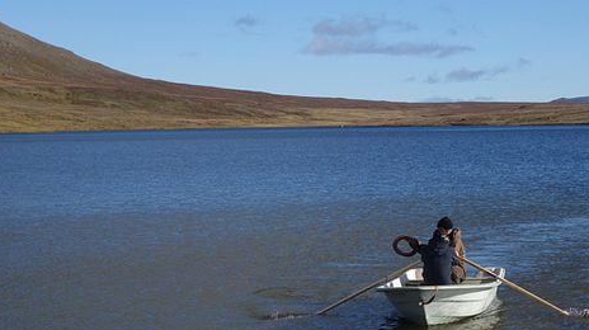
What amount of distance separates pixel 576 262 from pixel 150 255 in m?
11.2

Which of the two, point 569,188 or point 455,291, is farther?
point 569,188

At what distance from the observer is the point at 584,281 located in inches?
802

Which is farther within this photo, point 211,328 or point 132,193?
point 132,193

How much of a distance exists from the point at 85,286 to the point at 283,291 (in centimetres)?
455

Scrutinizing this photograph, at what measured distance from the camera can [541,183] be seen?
46381mm

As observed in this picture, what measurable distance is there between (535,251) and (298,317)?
30.7ft

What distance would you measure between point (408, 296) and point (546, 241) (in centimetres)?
1137

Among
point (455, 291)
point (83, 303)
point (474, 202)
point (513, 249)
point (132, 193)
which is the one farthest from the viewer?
point (132, 193)

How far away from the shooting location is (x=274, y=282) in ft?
70.1

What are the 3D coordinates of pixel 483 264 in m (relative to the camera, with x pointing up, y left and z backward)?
(-2.48, -4.68, -22.88)

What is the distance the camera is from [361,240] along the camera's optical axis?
27646mm

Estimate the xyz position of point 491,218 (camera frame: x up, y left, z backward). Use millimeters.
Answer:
(-1868, -6818, -31796)

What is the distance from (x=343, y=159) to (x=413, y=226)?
44089mm

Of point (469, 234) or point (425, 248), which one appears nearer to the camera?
point (425, 248)

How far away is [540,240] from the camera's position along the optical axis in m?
26.6

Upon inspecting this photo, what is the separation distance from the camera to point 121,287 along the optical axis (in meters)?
21.0

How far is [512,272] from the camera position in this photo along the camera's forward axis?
21813 mm

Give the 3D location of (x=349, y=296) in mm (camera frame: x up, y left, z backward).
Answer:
(-2574, -1082, -18203)

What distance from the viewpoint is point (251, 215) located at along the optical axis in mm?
35028

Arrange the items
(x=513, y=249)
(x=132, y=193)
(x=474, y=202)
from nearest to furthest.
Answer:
(x=513, y=249), (x=474, y=202), (x=132, y=193)

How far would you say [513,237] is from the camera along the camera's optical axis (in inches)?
1073

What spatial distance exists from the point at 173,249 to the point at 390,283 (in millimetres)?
10199
